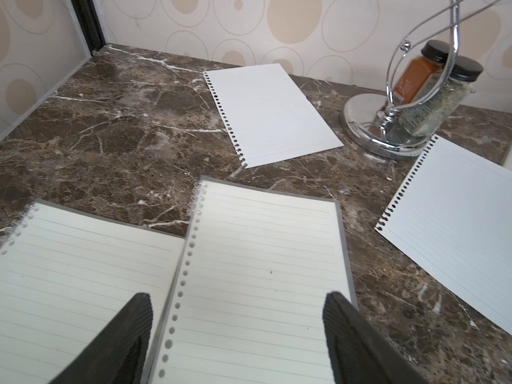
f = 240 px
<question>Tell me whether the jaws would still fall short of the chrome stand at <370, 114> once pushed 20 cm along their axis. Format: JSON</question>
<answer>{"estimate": true}</answer>
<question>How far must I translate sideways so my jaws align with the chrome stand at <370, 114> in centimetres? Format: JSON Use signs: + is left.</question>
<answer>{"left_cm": -23.5}</answer>
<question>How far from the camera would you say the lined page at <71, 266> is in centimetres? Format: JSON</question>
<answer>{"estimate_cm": 24.1}</answer>
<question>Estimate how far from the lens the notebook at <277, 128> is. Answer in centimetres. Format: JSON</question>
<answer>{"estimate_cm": 39.9}</answer>
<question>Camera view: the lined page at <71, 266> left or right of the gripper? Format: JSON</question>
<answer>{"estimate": "left"}</answer>
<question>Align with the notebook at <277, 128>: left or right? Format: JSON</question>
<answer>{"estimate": "right"}</answer>
